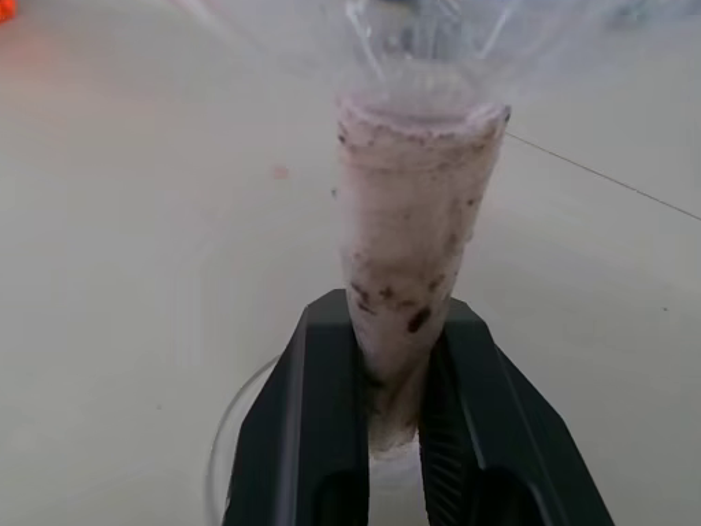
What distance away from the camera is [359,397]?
0.211ft

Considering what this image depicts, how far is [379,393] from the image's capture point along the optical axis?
74 mm

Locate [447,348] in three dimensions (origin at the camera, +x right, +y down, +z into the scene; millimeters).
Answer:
(13, 11, 73)

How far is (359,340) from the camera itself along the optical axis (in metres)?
0.071

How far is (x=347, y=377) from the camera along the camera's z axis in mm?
66

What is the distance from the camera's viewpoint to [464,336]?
0.245 feet

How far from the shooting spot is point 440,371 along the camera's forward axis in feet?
0.233

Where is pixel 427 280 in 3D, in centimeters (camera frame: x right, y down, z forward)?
(0.9, 0.2, 6.2)

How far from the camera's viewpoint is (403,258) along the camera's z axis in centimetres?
6.0

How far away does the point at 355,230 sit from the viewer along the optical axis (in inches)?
2.38

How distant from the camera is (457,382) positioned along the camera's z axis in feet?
0.222

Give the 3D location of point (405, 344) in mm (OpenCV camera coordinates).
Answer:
(7, 10, 68)

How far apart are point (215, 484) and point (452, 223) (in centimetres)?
6.1
